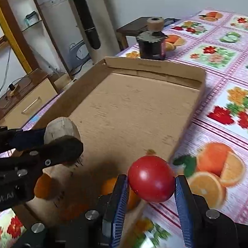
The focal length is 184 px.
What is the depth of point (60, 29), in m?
1.644
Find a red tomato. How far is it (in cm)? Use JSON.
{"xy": [152, 180], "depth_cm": 10.8}
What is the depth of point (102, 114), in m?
0.281
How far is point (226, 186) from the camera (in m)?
0.182
